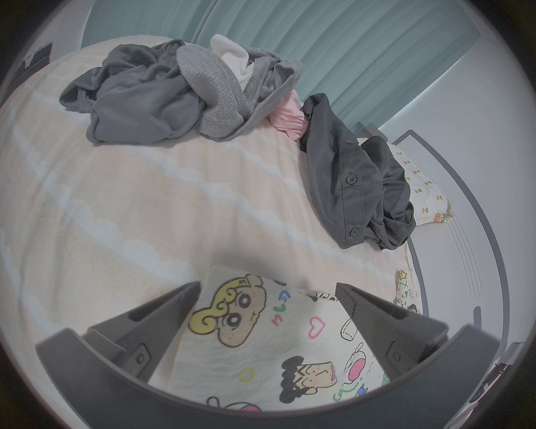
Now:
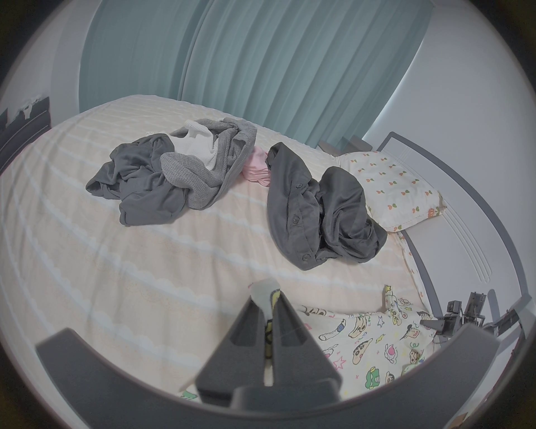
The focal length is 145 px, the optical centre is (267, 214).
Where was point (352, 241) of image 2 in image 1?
[394, 223]
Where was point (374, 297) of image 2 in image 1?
[391, 288]
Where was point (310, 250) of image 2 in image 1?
[362, 223]
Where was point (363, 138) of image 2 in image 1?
[380, 129]
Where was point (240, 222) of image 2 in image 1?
[270, 170]
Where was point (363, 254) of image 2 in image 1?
[399, 240]
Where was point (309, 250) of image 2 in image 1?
[361, 223]
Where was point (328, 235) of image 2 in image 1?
[374, 210]
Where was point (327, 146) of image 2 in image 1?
hidden
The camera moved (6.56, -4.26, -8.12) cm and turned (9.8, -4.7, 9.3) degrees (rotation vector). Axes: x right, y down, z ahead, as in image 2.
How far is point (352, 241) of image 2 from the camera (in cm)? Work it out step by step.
Match in image 1: (394, 223)
Lens distortion: too large to triangulate
Depth by eye ≈ 25.8 cm
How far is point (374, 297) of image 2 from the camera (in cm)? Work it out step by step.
Match in image 1: (391, 288)
Lens distortion: too large to triangulate
Depth by eye ≈ 26.3 cm
